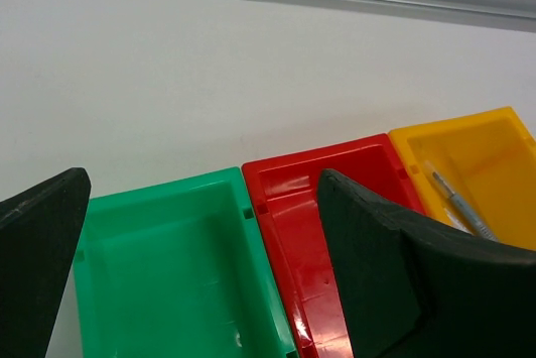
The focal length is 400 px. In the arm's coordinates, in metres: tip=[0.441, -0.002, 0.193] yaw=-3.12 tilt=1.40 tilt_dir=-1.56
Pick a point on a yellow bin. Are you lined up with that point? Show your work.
Yellow bin: at (483, 152)
Spot straight below the gripper: (188, 270)
Gap right in the image ≈ 0.257 m
Gap up in the image ≈ 0.095 m
Image right, in the arm's axes = (cos(yaw), sin(yaw)) = (cos(-3.12), sin(-3.12)) = (-1.000, -0.022)
Image up, in the arm's axes = (-sin(yaw), cos(yaw)) = (0.022, -1.000)
Move = gap right × image right + gap up × image up = 0.257 × (-1.000, -0.022) + 0.095 × (0.022, -1.000) = (-0.255, -0.101) m
Target = tip + move = (0.441, -0.002) + (-0.255, -0.101) = (0.186, -0.103) m
Length of the move = √((-0.255)² + (-0.101)²) = 0.274 m
Lined up (within 0.02 m)? 0.274 ≥ 0.02, so no
